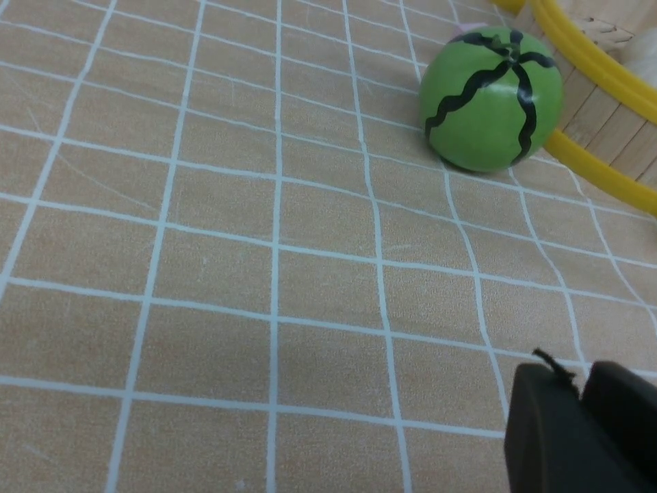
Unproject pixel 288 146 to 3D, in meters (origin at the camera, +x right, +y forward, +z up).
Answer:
(-0.021, 0.322, 0.052)

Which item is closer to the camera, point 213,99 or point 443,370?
point 443,370

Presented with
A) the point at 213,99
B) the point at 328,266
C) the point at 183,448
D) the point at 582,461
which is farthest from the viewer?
the point at 213,99

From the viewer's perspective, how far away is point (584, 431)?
0.299 feet

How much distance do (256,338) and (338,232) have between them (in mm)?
74

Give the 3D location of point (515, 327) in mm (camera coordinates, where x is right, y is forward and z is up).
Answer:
(86, 282, -37)

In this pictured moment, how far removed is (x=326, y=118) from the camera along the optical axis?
1.152 feet

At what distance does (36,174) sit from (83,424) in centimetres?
11.4

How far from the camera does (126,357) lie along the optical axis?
0.703 ft

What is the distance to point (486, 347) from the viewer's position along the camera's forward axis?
0.269m

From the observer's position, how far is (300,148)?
324mm

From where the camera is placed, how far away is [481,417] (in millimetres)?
244

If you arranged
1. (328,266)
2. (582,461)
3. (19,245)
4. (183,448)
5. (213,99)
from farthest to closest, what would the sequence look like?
(213,99), (328,266), (19,245), (183,448), (582,461)

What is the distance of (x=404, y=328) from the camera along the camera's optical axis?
0.860ft

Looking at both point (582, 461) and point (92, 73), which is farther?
point (92, 73)

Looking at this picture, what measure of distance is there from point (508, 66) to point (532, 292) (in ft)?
0.366

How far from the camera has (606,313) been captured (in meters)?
0.307

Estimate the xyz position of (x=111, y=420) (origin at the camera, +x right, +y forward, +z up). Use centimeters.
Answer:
(-6.9, 19.8, -5.6)

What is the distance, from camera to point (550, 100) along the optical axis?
0.315m

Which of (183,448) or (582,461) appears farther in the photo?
(183,448)

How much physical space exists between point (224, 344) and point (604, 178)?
27.4cm

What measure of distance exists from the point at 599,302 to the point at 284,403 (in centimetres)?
17.9

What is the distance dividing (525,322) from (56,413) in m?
0.200
